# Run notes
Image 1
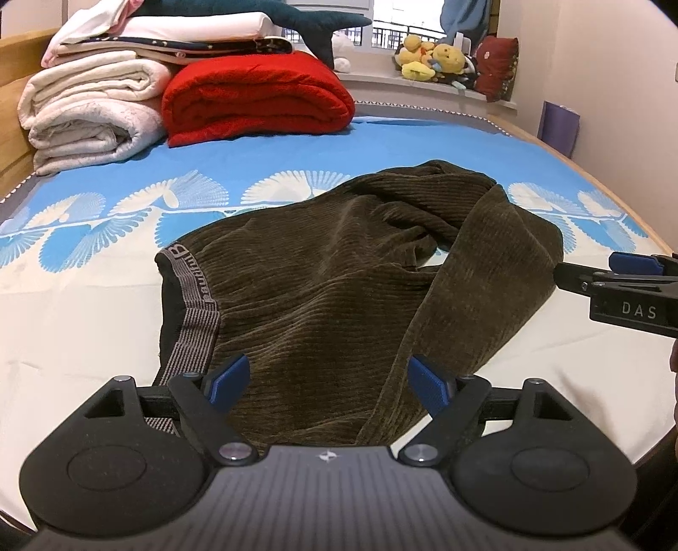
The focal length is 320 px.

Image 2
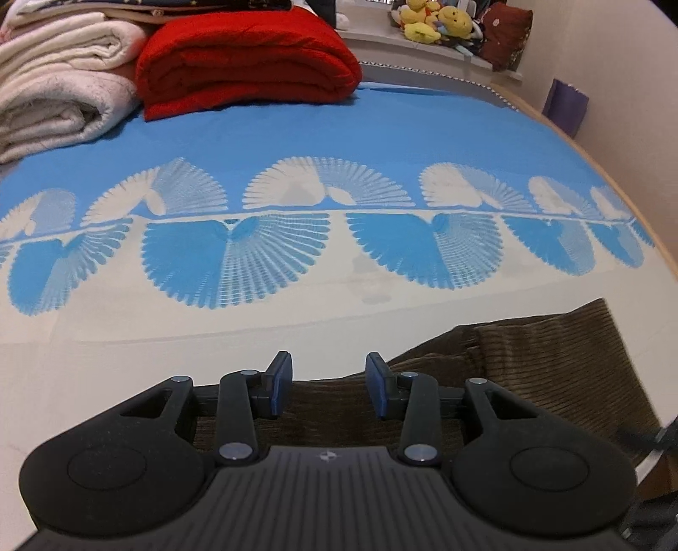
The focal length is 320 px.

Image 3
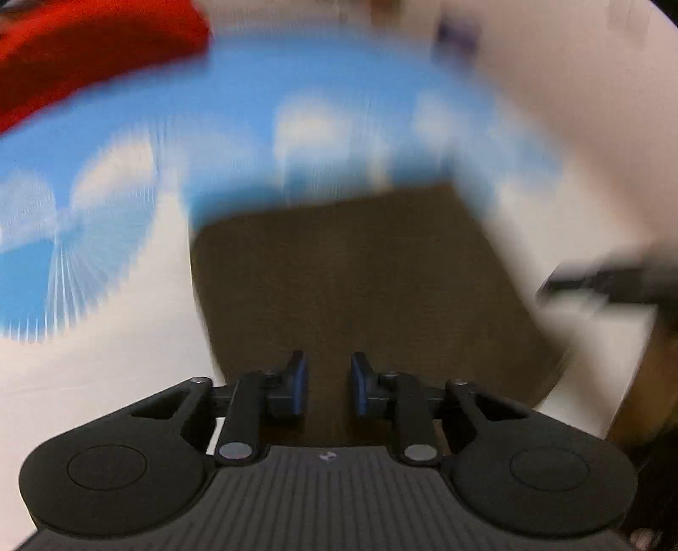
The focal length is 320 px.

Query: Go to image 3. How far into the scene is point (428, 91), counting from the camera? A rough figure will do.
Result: 748 millimeters
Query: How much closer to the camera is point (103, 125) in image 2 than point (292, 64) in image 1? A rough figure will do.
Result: 217 millimeters
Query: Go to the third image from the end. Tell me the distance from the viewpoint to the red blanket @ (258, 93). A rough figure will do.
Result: 800 millimeters
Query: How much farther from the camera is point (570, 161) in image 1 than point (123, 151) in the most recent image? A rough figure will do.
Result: 568 millimeters
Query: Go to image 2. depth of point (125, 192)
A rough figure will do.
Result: 484 millimeters
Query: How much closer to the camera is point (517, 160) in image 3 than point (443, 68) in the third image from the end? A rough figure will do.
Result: 744 millimeters
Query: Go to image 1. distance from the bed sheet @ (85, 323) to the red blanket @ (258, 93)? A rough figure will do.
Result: 778 millimeters
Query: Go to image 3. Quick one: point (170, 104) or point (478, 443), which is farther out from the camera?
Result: point (170, 104)
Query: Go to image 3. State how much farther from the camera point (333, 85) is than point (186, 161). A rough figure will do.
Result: 241 millimeters
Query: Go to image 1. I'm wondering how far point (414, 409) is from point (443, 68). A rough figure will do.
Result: 1764 millimeters
